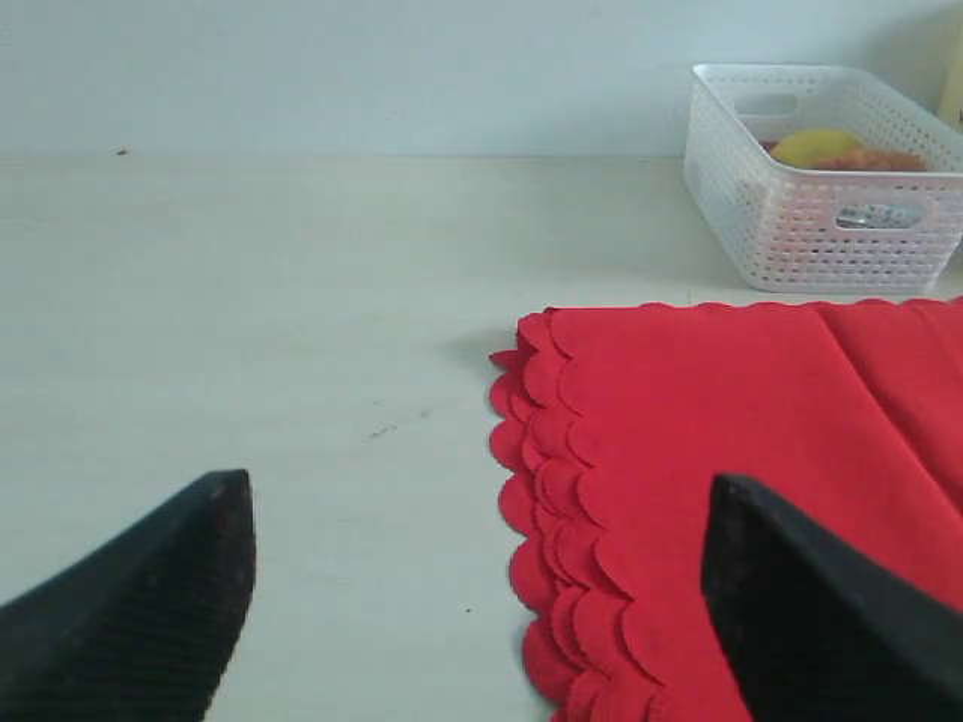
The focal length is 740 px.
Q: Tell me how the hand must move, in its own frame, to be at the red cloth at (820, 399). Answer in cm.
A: 16.6 to the right / 9.0 down / 23.0 forward
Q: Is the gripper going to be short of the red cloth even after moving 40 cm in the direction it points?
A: no
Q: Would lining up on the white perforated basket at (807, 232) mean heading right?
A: yes
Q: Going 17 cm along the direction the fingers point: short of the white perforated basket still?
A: yes
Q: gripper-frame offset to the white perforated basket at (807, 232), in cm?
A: 19.1 to the right / 2.9 down / 32.8 forward
